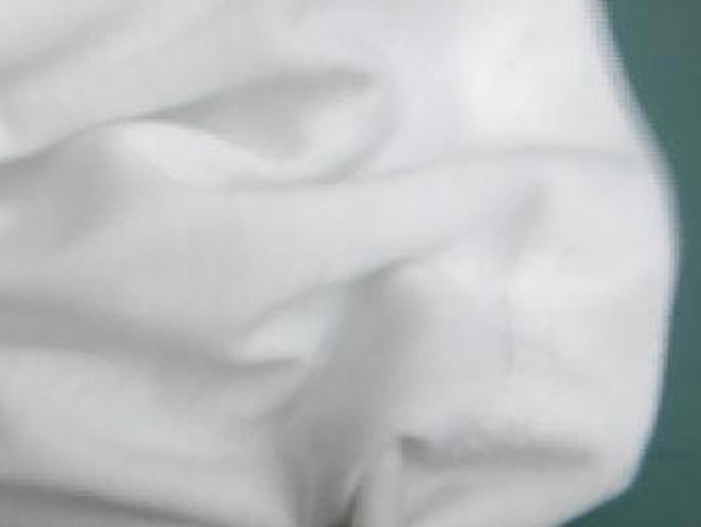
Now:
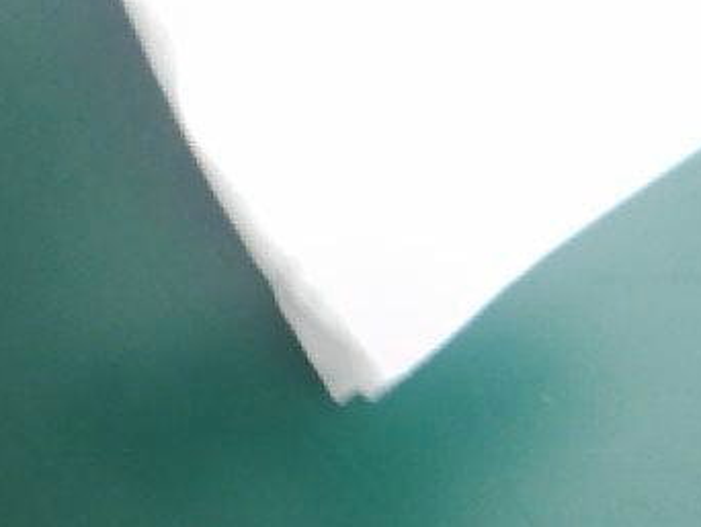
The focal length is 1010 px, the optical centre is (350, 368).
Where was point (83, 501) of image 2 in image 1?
out of view
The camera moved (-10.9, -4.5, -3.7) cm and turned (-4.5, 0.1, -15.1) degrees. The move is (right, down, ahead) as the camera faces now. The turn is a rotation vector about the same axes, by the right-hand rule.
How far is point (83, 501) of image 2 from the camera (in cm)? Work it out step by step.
In image 1: out of view, so can't triangulate
Estimated depth: about 18.5 cm
